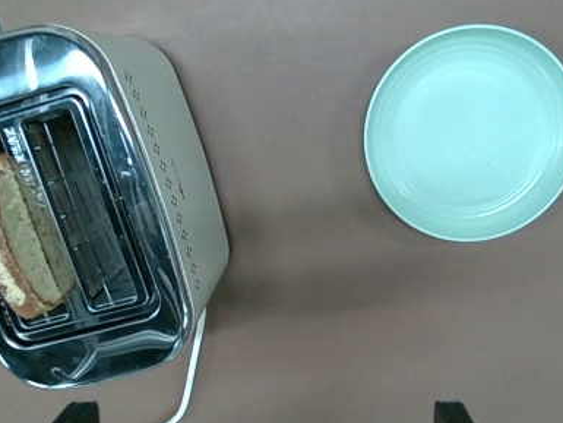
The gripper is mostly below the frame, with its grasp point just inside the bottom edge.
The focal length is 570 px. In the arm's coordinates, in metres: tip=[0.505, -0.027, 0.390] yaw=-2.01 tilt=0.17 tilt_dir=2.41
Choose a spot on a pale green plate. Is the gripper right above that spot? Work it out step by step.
Pale green plate: at (473, 130)
Where the gripper would land: (313, 161)
Gap right in the picture ≈ 0.152 m
Gap up in the picture ≈ 0.028 m
Picture right, in the arm's axes = (cos(yaw), sin(yaw)) = (cos(-2.01), sin(-2.01)) = (-0.425, -0.905)
Picture up, in the arm's axes = (-sin(yaw), cos(yaw)) = (0.905, -0.425)
Move = gap right · picture right + gap up · picture up = 0.152 · (-0.425, -0.905) + 0.028 · (0.905, -0.425) = (-0.039, -0.149) m
New position = tip + move = (0.505, -0.027) + (-0.039, -0.149) = (0.466, -0.176) m
Length of the move = √((-0.039)² + (-0.149)²) = 0.154 m
Lined up (within 0.02 m)? 0.154 ≥ 0.02, so no
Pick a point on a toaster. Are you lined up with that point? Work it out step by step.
Toaster: at (176, 193)
Where the gripper would land: (313, 161)
Gap right in the picture ≈ -0.097 m
Gap up in the picture ≈ 0.002 m
Picture right, in the arm's axes = (cos(yaw), sin(yaw)) = (cos(-2.01), sin(-2.01)) = (-0.425, -0.905)
Picture up, in the arm's axes = (-sin(yaw), cos(yaw)) = (0.905, -0.425)
Move = gap right · picture right + gap up · picture up = -0.097 · (-0.425, -0.905) + 0.002 · (0.905, -0.425) = (0.043, 0.087) m
New position = tip + move = (0.505, -0.027) + (0.043, 0.087) = (0.548, 0.060) m
Length of the move = √(0.043² + 0.087²) = 0.097 m
Lined up (within 0.02 m)? 0.097 ≥ 0.02, so no
